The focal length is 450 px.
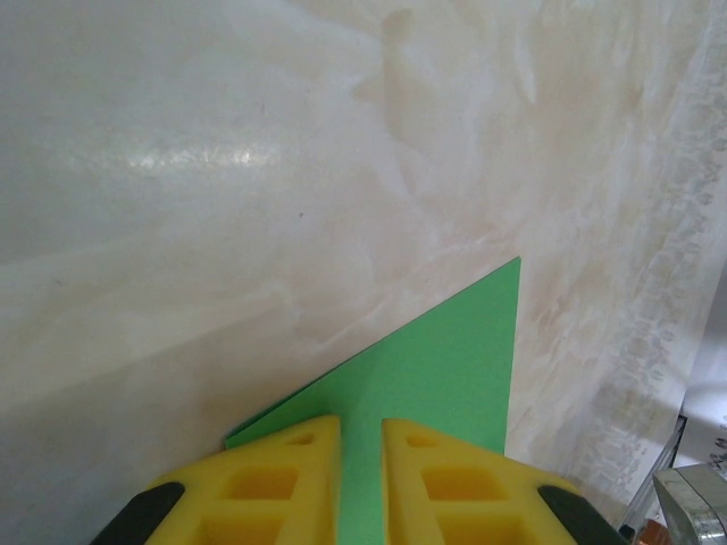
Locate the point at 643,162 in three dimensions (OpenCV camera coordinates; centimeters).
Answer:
(12.5, -4.9, 19.2)

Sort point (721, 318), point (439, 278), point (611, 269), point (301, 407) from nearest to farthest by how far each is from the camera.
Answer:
point (301, 407)
point (439, 278)
point (611, 269)
point (721, 318)

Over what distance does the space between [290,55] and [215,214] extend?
0.026 m

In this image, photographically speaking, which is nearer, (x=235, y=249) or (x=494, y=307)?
(x=235, y=249)

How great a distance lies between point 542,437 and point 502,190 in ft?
0.418

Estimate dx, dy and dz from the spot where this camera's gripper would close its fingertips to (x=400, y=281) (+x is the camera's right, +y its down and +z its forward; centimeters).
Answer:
(0.9, -3.3, 0.3)

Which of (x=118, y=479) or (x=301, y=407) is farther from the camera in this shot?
(x=301, y=407)

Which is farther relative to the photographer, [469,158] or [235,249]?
[469,158]

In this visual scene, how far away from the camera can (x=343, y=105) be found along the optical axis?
74mm

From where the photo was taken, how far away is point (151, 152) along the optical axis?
0.056 meters

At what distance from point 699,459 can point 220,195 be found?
740 mm

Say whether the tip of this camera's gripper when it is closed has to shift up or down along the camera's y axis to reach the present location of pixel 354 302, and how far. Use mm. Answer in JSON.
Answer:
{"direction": "up", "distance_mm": 29}

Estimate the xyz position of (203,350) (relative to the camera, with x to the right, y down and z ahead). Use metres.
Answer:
(-0.023, 0.011, 0.068)

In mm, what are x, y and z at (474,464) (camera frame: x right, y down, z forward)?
(19, 30, 71)

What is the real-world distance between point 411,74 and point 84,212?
61 mm

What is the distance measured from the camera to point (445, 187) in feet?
0.326

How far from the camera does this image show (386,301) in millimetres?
95

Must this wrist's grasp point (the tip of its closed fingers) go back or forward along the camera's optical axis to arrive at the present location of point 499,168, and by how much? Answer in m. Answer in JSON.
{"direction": "forward", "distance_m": 0.019}

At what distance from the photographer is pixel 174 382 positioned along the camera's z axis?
0.066m

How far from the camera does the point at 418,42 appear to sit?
83 mm

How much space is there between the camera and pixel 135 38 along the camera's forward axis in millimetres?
51

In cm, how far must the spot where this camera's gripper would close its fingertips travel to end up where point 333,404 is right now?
1.0

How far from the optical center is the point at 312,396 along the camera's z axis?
8.7 centimetres

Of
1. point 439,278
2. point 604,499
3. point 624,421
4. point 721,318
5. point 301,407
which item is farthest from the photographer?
point 721,318

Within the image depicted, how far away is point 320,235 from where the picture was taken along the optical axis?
78 millimetres

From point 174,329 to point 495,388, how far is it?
0.110 meters

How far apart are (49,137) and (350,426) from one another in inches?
2.95
